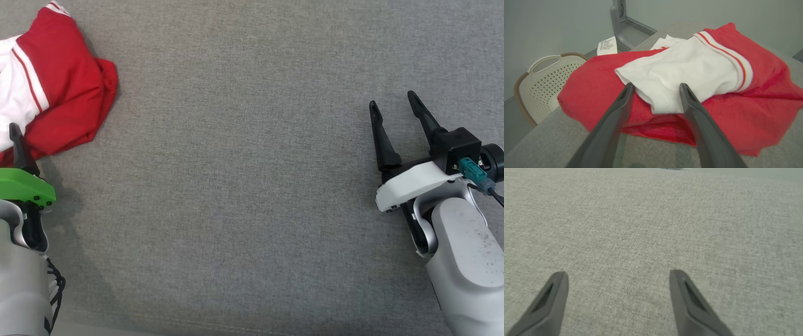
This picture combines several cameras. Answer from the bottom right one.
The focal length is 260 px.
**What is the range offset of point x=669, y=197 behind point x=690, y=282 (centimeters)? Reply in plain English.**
10.8cm, approximately.

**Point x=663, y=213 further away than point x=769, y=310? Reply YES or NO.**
YES

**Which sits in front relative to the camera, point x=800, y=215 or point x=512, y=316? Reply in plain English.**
The nearer one is point x=512, y=316.

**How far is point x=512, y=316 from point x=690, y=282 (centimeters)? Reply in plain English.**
Approximately 8.3cm.

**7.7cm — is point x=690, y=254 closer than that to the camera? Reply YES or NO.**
NO

